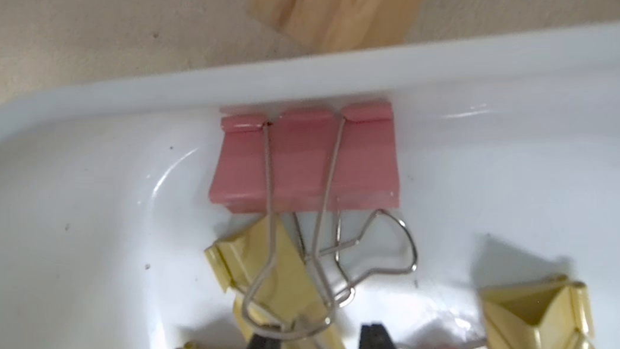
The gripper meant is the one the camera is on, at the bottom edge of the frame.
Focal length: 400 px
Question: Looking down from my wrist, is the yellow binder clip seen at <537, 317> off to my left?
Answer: No

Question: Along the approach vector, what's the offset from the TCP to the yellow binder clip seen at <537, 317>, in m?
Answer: 0.010 m

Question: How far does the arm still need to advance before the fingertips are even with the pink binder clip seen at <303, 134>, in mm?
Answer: 29 mm

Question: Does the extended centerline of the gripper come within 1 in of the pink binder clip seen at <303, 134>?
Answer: No

